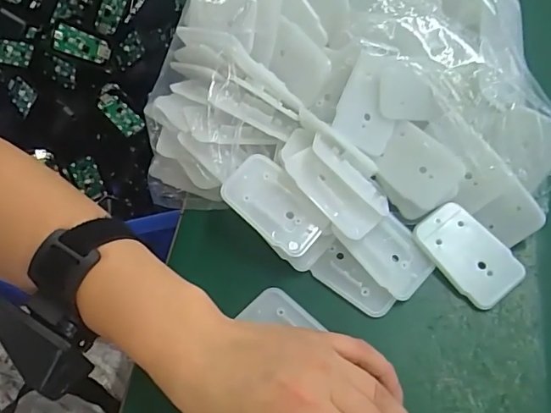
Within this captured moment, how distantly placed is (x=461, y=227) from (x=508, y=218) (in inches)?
1.20

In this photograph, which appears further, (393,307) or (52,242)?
(393,307)

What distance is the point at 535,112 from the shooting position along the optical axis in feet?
1.017

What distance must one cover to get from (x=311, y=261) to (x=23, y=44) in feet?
1.649

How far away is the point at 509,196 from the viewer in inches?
12.28

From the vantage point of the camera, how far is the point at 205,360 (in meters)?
0.235

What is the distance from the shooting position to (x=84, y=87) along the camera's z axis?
604 mm

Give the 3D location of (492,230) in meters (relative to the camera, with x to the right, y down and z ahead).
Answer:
(0.147, 0.016, 0.320)

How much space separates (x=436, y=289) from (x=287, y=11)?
22.7cm

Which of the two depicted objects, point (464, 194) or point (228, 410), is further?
point (464, 194)

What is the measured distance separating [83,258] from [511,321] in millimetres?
260

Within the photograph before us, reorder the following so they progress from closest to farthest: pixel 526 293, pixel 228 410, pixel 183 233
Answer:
pixel 228 410, pixel 526 293, pixel 183 233

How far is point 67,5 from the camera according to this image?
616 mm

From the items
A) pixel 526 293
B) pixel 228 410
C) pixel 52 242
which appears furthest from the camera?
pixel 526 293

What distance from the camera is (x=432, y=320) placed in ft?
0.995

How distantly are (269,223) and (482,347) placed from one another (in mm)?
153

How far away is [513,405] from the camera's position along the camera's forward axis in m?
0.275

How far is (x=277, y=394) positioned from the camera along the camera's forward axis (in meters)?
0.221

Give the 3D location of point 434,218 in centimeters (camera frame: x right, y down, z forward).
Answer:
(10.8, 0.8, 32.1)

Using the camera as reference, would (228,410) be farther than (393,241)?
No

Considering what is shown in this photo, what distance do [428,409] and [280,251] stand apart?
5.08 inches

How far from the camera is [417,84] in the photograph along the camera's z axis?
31.5cm

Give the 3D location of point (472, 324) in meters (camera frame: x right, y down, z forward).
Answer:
(0.124, 0.074, 0.299)
